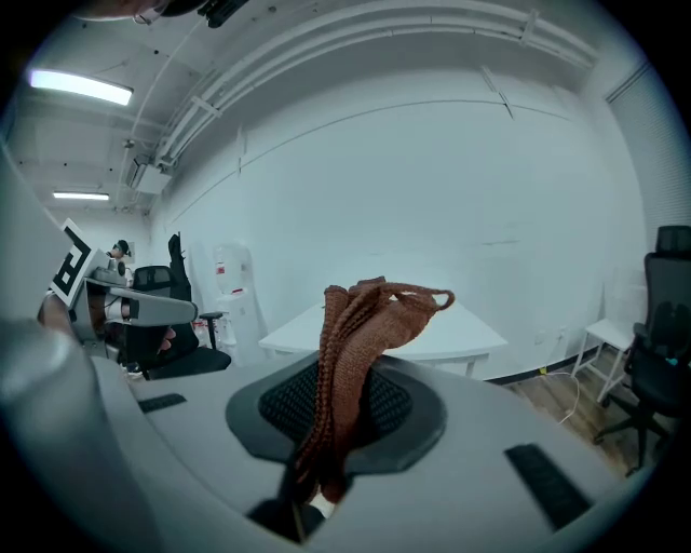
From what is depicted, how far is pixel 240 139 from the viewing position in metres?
1.37

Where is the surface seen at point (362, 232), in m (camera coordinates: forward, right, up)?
(1.074, 0.122, 0.262)

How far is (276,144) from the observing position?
1.24 meters

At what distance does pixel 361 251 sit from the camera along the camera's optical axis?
3.566ft

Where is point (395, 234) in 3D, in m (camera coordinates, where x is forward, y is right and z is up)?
(1.004, 0.330, 0.236)

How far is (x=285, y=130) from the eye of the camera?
1199mm

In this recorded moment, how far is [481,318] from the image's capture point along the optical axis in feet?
2.80

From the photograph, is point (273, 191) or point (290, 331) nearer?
point (290, 331)

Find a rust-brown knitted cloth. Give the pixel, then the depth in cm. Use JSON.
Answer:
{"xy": [366, 328], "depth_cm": 8.4}

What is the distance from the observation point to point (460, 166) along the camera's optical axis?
2.690 feet

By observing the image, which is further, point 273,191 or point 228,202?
point 228,202

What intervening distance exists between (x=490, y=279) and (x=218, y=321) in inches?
84.55

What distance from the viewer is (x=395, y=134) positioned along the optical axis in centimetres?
92.8

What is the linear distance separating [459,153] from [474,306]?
1008mm

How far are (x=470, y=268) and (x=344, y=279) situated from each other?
0.83 meters

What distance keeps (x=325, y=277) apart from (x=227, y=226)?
50.82 inches

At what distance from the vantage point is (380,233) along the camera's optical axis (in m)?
1.03

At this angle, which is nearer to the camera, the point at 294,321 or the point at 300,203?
the point at 294,321
